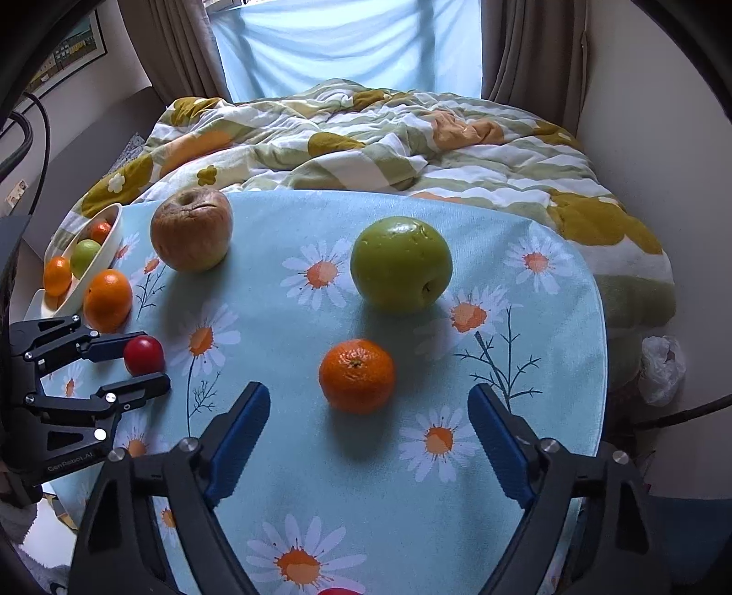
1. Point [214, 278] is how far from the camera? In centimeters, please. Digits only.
20.0
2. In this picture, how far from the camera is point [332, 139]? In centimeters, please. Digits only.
57.3
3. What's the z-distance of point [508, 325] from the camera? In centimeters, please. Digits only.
15.5
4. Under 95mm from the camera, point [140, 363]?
No.
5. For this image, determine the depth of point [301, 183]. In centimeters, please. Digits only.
43.1
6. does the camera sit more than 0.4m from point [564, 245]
No.
